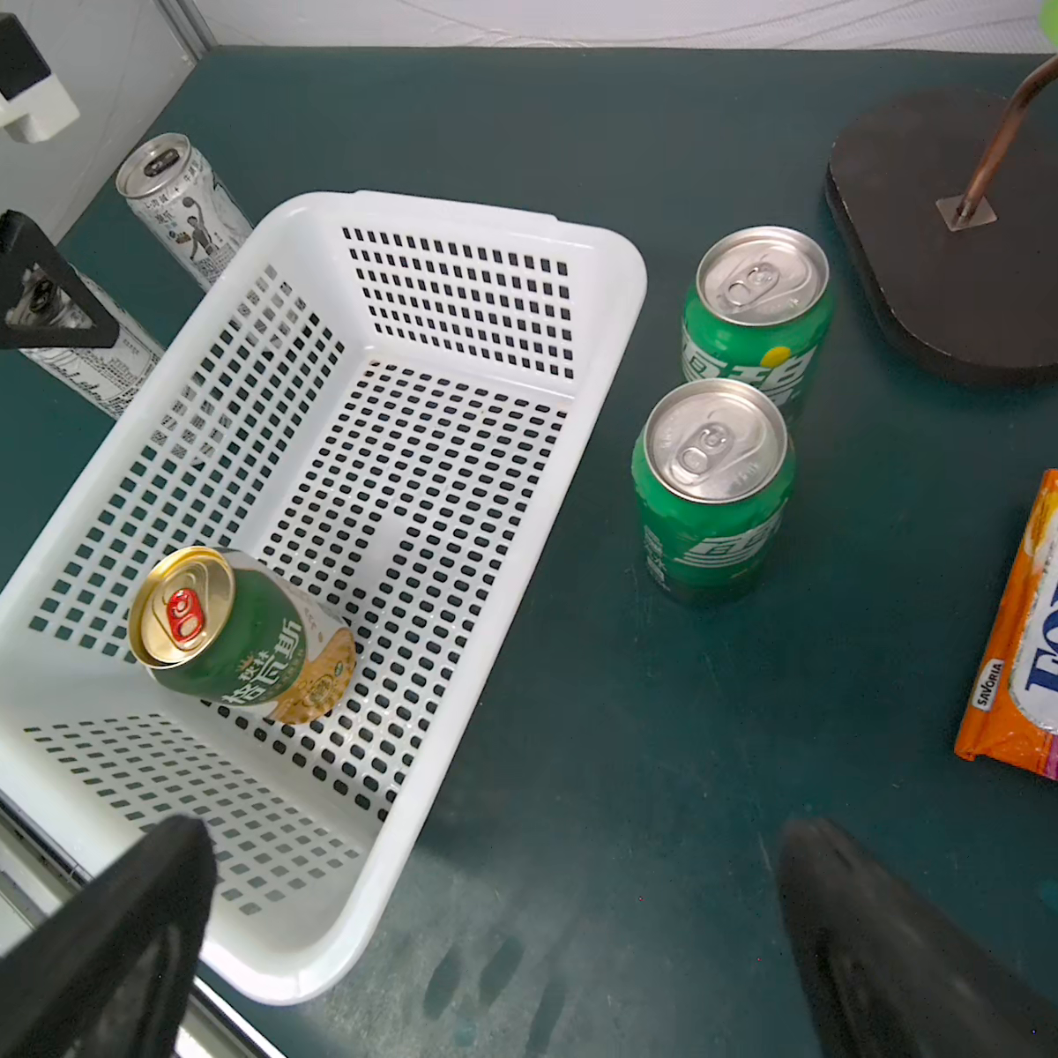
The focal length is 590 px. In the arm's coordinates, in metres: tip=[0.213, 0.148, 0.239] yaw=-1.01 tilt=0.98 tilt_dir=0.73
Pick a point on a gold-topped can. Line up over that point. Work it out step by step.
Gold-topped can: at (233, 641)
Where the gripper would land: (599, 864)
Gap right in the image ≈ -0.146 m
Gap up in the image ≈ 0.081 m
Image right, in the arm's axes = (cos(yaw), sin(yaw)) = (cos(-1.01), sin(-1.01)) = (0.532, -0.847)
Image up, in the arm's axes = (-sin(yaw), cos(yaw)) = (0.847, 0.532)
Move = gap right × image right + gap up × image up = -0.146 × (0.532, -0.847) + 0.081 × (0.847, 0.532) = (-0.009, 0.167) m
Target = tip + move = (0.213, 0.148) + (-0.009, 0.167) = (0.204, 0.315) m
Distance to move = √((-0.009)² + 0.167²) = 0.167 m
Lined up before the move (within 0.02 m)? 0.167 ≥ 0.02, so no
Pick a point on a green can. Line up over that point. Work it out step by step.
Green can: at (715, 457)
Where the gripper would land: (599, 864)
Gap right in the image ≈ 0.069 m
Gap up in the image ≈ 0.138 m
Image right, in the arm's axes = (cos(yaw), sin(yaw)) = (cos(-1.01), sin(-1.01)) = (0.532, -0.847)
Image up, in the arm's axes = (-sin(yaw), cos(yaw)) = (0.847, 0.532)
Move = gap right × image right + gap up × image up = 0.069 × (0.532, -0.847) + 0.138 × (0.847, 0.532) = (0.154, 0.015) m
Target = tip + move = (0.213, 0.148) + (0.154, 0.015) = (0.367, 0.163) m
Distance to move = √(0.154² + 0.015²) = 0.155 m
Lined up before the move (within 0.02 m)? 0.155 ≥ 0.02, so no
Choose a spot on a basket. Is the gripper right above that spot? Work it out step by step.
Basket: at (356, 424)
Where the gripper would land: (599, 864)
Gap right in the image ≈ -0.156 m
Gap up in the image ≈ 0.271 m
Image right, in the arm's axes = (cos(yaw), sin(yaw)) = (cos(-1.01), sin(-1.01)) = (0.532, -0.847)
Image up, in the arm's axes = (-sin(yaw), cos(yaw)) = (0.847, 0.532)
Move = gap right × image right + gap up × image up = -0.156 × (0.532, -0.847) + 0.271 × (0.847, 0.532) = (0.147, 0.276) m
Target = tip + move = (0.213, 0.148) + (0.147, 0.276) = (0.360, 0.424) m
Distance to move = √(0.147² + 0.276²) = 0.313 m
Lined up (within 0.02 m)? 0.313 ≥ 0.02, so no
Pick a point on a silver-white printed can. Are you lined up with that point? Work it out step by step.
Silver-white printed can: at (175, 192)
Where the gripper would land: (599, 864)
Gap right in the image ≈ -0.232 m
Gap up in the image ≈ 0.360 m
Image right, in the arm's axes = (cos(yaw), sin(yaw)) = (cos(-1.01), sin(-1.01)) = (0.532, -0.847)
Image up, in the arm's axes = (-sin(yaw), cos(yaw)) = (0.847, 0.532)
Move = gap right × image right + gap up × image up = -0.232 × (0.532, -0.847) + 0.360 × (0.847, 0.532) = (0.181, 0.388) m
Target = tip + move = (0.213, 0.148) + (0.181, 0.388) = (0.394, 0.536) m
Distance to move = √(0.181² + 0.388²) = 0.428 m
Lined up (within 0.02 m)? 0.428 ≥ 0.02, so no
